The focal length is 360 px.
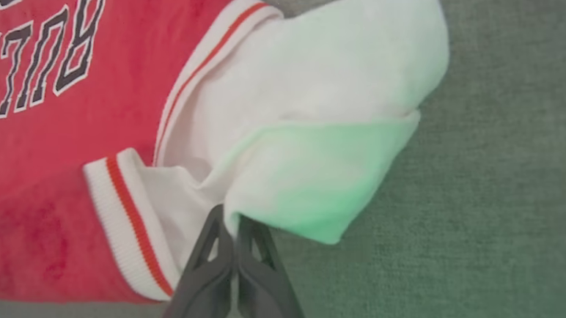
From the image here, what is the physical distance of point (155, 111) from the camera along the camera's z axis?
146mm

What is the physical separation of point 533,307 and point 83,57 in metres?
0.201

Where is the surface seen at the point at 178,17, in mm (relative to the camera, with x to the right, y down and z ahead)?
(-42, -58, 141)

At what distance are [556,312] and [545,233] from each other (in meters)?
0.022

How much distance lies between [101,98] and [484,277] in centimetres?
16.5

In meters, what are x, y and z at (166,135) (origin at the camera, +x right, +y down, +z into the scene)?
(-0.044, -0.009, 0.131)

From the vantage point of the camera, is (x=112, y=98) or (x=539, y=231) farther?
(x=112, y=98)

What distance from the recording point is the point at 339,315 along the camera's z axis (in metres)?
0.130

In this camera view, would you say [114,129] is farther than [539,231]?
Yes

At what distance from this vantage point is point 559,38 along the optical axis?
0.111 meters

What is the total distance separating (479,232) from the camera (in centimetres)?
11.7

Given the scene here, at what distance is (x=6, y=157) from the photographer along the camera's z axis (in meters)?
0.189

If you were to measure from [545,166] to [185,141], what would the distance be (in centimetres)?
11.2

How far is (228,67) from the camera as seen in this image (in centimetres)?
12.9

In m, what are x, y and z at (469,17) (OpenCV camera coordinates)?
(0.058, -0.044, 0.120)

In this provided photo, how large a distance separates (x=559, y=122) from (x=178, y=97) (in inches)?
4.65

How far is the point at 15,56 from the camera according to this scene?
19.6 cm

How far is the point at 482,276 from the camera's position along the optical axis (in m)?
0.116

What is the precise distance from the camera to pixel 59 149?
17.0cm

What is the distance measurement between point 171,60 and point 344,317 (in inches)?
4.59
